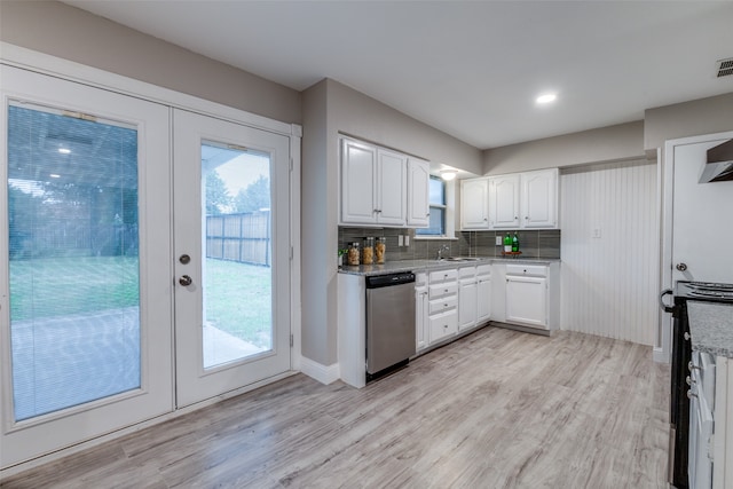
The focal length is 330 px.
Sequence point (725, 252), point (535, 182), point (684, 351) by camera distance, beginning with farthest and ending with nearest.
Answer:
point (535, 182) > point (725, 252) > point (684, 351)

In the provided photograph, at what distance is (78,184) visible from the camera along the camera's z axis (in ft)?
6.26

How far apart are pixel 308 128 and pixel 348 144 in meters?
0.38

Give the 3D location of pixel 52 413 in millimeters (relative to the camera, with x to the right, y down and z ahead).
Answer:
(-1752, 944, 1817)

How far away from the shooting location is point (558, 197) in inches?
167

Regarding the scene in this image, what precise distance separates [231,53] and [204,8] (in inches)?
18.4

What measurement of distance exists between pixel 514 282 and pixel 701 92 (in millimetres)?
2524

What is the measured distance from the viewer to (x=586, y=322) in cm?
424

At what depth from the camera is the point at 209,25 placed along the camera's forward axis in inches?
81.0

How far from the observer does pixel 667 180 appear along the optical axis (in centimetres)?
310

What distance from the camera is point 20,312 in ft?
5.72

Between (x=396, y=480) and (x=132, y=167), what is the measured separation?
2403 mm

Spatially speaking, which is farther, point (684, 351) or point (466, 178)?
point (466, 178)

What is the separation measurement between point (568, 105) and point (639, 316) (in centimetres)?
261

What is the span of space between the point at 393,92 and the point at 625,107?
2.35 metres

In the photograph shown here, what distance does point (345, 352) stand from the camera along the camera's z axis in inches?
109

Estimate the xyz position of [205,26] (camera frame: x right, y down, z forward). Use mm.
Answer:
(-1019, -1378, 2066)

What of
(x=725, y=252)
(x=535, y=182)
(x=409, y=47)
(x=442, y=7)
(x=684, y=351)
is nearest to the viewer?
(x=684, y=351)

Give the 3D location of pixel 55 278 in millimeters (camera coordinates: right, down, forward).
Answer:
(-1760, 195, 1847)

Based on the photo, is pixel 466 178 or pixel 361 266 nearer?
pixel 361 266

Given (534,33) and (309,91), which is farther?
(309,91)

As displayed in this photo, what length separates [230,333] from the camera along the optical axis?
257cm

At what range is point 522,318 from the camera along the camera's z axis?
4.19m
